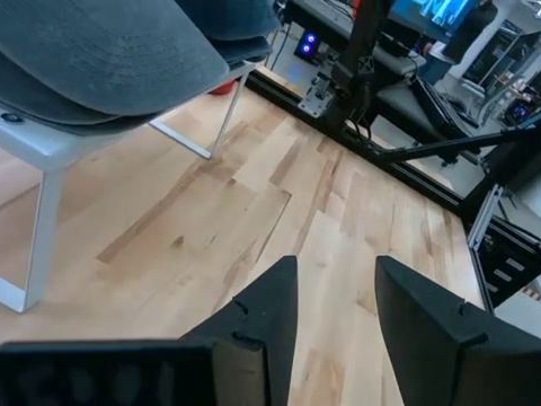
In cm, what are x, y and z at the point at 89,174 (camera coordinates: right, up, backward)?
(-19.3, 3.1, -41.2)

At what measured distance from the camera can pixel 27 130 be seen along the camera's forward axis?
20.6cm

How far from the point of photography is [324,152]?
0.67m

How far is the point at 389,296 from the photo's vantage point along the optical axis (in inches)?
3.50

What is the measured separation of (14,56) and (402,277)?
19.7 cm

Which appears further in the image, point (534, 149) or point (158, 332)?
point (534, 149)

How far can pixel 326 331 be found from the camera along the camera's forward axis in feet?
1.25

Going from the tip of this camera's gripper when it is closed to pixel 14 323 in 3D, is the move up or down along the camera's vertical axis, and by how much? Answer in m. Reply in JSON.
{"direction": "down", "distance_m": 0.069}

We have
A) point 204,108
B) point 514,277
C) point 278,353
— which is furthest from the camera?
point 514,277

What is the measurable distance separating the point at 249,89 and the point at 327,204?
318 mm

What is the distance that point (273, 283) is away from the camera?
0.277 feet

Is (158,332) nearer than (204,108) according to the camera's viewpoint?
Yes

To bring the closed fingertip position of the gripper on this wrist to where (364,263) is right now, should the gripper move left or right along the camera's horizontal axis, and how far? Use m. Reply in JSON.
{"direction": "right", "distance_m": 0.106}

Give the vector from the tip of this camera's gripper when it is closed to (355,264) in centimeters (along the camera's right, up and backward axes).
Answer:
(9.2, -6.1, -36.4)

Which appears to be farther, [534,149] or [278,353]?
[534,149]

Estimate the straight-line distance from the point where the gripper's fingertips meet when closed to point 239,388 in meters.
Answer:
0.07

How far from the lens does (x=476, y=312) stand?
6.6 cm

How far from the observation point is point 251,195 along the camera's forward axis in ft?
1.60

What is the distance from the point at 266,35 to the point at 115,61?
0.20m

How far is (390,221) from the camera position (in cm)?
59.1

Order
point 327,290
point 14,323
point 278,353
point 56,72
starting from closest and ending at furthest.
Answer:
point 278,353 → point 56,72 → point 14,323 → point 327,290

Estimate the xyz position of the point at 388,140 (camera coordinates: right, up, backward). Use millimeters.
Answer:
(260, 138, -783)

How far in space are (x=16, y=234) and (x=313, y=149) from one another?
0.46 metres

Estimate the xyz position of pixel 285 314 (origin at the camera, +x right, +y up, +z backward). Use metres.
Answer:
(0.003, -0.024, -0.079)

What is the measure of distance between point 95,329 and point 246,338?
0.29m

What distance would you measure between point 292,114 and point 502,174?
439mm

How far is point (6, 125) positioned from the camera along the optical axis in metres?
0.20
